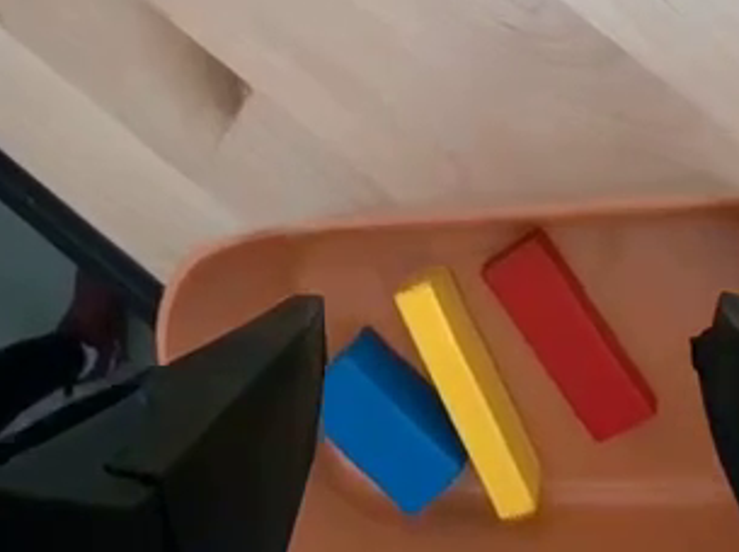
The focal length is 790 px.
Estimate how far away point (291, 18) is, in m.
0.288
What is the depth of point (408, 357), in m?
0.303
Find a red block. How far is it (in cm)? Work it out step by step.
Position in the image: (565, 335)
Edge pixels: (509, 248), (632, 428)
Apparent size = √((632 − 509)² + (428 − 248)²) = 218 px
Physical size ≈ 7.9 cm
Distance = focal length × physical size ÷ apparent size = 790 × 7.9 ÷ 218 = 28.6 cm
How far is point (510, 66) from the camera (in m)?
0.276
